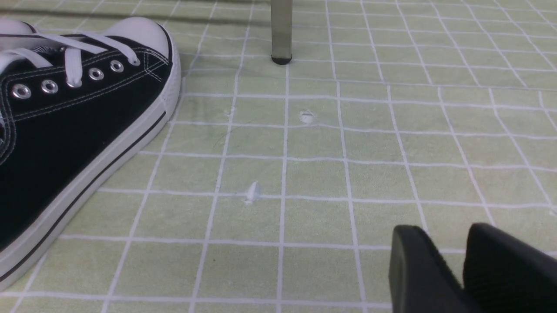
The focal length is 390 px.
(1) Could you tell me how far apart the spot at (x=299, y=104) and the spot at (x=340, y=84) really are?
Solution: 5.7 centimetres.
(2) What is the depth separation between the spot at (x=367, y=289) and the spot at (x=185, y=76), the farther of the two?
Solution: 16.4 centimetres.
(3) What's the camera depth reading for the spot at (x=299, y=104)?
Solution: 37.4 centimetres.
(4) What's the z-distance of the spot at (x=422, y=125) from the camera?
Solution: 35.6 centimetres.
